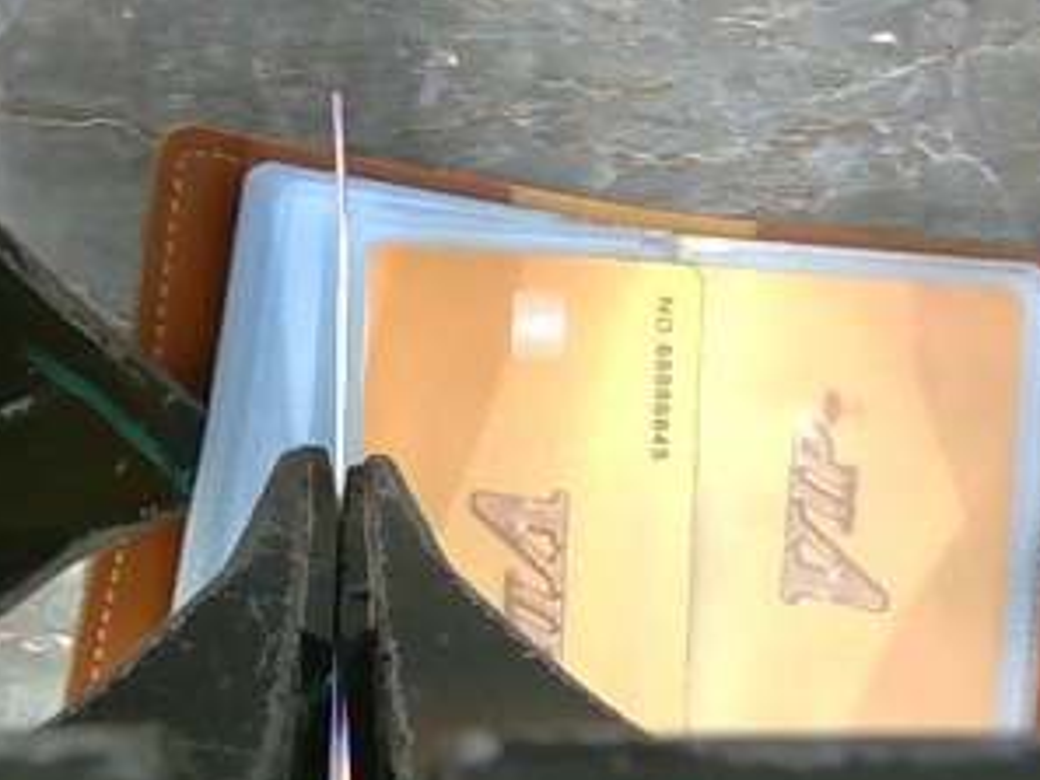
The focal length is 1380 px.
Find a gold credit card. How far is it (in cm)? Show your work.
Location: (859, 396)
Edge pixels: (698, 499), (1013, 509)
Span in the image = √((1013 - 698)² + (509 - 499)²) = 315 px
Real span ≈ 4.7 cm
Depth = focal length × real span / span in the image = 1380 × 4.7 / 315 = 20.6 cm
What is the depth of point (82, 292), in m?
0.241
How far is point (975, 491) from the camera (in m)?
0.206
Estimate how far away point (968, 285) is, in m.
0.208
